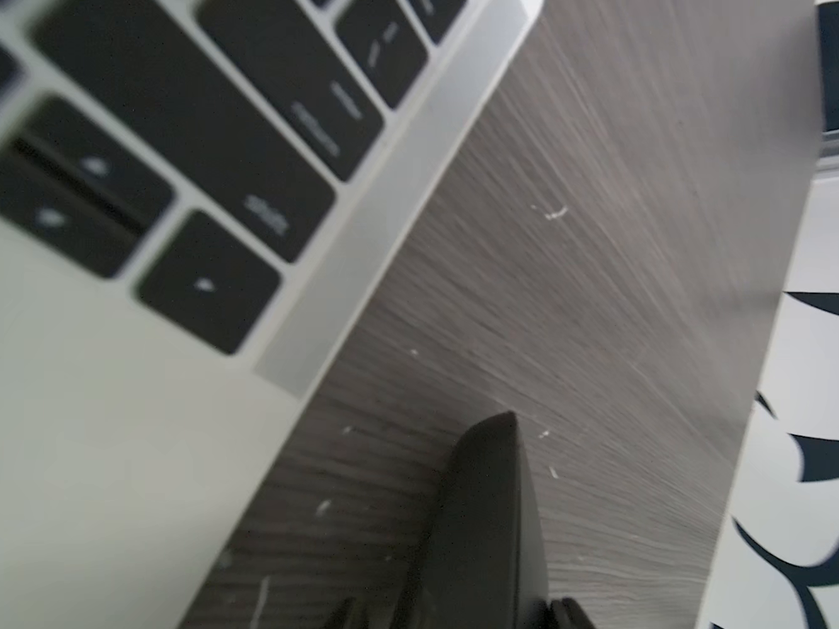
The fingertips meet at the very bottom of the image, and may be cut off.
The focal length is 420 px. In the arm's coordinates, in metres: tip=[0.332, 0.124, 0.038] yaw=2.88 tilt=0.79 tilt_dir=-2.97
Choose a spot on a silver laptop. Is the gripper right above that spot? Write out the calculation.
Silver laptop: at (162, 170)
Going straight down, the gripper lands at: (468, 618)
Gap right in the picture ≈ -0.047 m
Gap up in the picture ≈ 0.084 m
Picture right, in the arm's axes = (cos(yaw), sin(yaw)) = (cos(2.88), sin(2.88)) = (-0.966, 0.259)
Picture up, in the arm's axes = (-sin(yaw), cos(yaw)) = (-0.259, -0.966)
Move = gap right × picture right + gap up × picture up = -0.047 × (-0.966, 0.259) + 0.084 × (-0.259, -0.966) = (0.024, -0.093) m
Goal = tip + move = (0.332, 0.124) + (0.024, -0.093) = (0.356, 0.031) m
Distance to move = √(0.024² + (-0.093)²) = 0.096 m
Lined up (within 0.02 m)? 0.096 ≥ 0.02, so no
